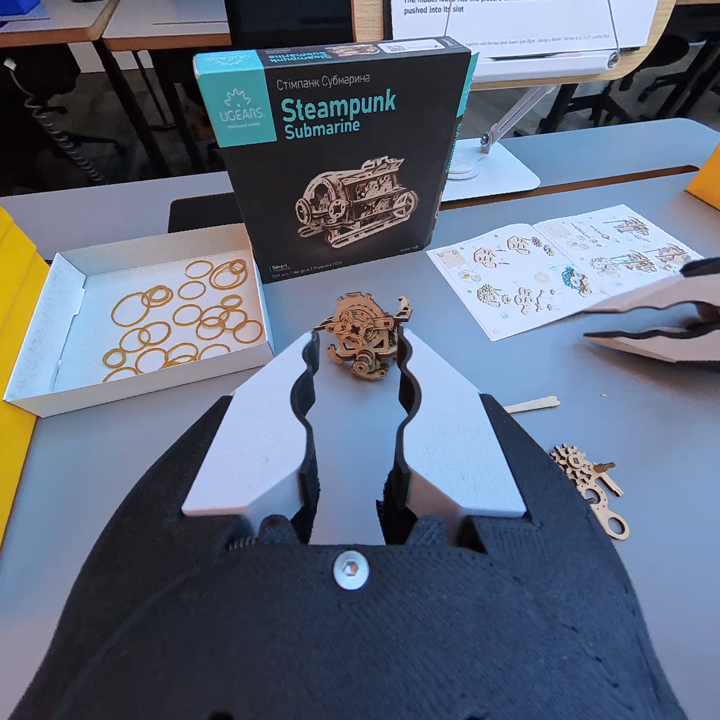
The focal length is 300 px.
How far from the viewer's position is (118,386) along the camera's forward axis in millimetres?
231

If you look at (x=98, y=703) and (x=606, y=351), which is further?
(x=606, y=351)

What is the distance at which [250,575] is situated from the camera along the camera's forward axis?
0.163ft

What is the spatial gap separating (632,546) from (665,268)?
322mm

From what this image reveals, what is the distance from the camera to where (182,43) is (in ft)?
3.46

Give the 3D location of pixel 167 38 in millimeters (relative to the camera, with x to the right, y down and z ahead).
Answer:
(-662, -1104, 1039)

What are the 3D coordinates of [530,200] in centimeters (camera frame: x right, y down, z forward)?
(23.9, -22.4, 42.4)

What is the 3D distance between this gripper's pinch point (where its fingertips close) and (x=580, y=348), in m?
0.25

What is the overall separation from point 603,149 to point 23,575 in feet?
2.79

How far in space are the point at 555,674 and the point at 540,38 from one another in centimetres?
46.8

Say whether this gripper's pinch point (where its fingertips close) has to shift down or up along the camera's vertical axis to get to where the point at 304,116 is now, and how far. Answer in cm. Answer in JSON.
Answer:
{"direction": "up", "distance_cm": 15.8}

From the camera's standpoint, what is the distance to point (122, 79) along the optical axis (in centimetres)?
133.2

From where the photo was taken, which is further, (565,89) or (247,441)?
(565,89)

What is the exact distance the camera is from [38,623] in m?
0.17

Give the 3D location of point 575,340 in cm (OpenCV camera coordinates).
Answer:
(20.8, -1.9, 29.1)

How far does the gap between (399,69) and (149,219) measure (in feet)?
1.14

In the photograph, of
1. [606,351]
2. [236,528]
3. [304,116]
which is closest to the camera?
[236,528]

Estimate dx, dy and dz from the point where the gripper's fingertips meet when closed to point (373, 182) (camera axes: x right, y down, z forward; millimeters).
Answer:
(13, -145, 118)

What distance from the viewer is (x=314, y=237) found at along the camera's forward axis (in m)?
0.30

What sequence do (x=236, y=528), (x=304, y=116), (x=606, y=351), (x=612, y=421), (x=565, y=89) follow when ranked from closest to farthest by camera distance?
(x=236, y=528) < (x=304, y=116) < (x=612, y=421) < (x=606, y=351) < (x=565, y=89)

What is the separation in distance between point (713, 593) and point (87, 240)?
0.64 meters

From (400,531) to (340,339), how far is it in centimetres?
14.5

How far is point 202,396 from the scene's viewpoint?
25.2cm

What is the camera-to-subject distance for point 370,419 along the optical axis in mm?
244

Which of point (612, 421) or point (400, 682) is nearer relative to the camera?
point (400, 682)

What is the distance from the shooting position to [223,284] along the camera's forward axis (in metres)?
0.32

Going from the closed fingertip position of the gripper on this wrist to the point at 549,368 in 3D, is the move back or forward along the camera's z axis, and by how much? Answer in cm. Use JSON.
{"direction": "forward", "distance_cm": 12.1}
